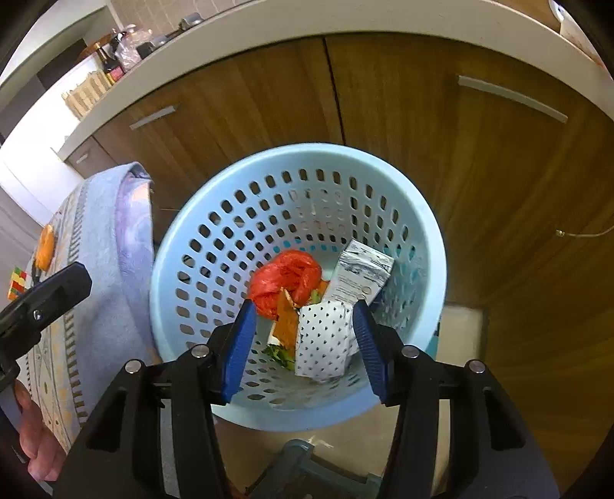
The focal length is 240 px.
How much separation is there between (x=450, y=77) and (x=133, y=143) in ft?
1.80

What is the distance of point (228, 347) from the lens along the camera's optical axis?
7.8 cm

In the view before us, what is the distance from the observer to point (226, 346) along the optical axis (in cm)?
7.8

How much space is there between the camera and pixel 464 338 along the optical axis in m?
0.61

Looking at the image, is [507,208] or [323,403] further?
[507,208]

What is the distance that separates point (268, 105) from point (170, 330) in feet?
0.90

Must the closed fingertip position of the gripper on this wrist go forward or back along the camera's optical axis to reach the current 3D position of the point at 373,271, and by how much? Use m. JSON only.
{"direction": "forward", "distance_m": 0.101}

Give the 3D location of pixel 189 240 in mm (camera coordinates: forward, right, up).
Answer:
(250, -134, 11)

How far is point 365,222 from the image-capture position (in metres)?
0.28

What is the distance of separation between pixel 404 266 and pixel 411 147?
149mm

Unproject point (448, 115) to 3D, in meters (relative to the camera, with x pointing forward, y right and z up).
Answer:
(0.189, 0.152, 0.144)

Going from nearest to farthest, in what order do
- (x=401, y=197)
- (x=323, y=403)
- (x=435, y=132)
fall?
1. (x=323, y=403)
2. (x=401, y=197)
3. (x=435, y=132)

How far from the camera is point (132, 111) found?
0.28 meters

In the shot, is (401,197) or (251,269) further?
(251,269)

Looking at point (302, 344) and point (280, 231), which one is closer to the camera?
point (302, 344)

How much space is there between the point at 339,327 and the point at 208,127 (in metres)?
0.33

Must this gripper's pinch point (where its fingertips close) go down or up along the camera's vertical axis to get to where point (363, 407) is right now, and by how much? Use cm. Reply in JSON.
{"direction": "down", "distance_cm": 5.8}

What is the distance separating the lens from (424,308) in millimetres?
137

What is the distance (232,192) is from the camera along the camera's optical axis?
0.27 m

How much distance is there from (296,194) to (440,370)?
0.27 m

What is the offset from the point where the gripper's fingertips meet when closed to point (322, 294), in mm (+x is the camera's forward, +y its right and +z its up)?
(227, 23, -32)

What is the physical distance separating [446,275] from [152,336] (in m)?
0.25

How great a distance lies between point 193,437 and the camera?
0.04 meters

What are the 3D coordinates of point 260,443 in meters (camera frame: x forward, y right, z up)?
(0.625, -0.164, -0.696)

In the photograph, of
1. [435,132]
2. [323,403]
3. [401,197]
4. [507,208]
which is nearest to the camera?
[323,403]

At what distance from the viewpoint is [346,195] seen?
0.872 ft

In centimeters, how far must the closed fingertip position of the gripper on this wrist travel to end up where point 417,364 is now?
7.4
